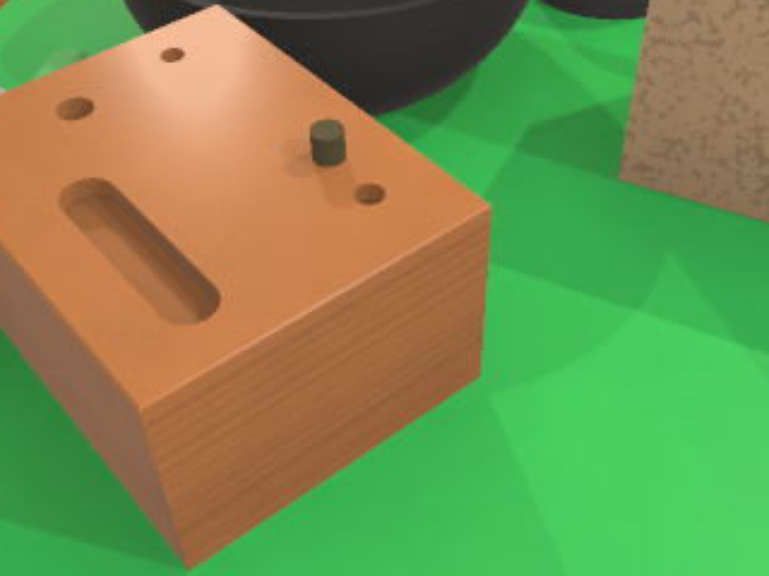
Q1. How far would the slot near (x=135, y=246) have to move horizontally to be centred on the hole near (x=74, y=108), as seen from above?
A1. 5cm.

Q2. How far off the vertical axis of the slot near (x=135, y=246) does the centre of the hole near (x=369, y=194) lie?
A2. 5cm.

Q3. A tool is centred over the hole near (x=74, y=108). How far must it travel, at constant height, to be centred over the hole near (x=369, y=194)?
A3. 8cm.

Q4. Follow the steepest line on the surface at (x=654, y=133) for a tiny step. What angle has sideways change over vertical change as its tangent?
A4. 0 deg.

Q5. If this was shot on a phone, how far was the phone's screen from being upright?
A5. 45 deg.

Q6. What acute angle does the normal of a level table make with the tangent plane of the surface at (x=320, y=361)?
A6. 0 deg.

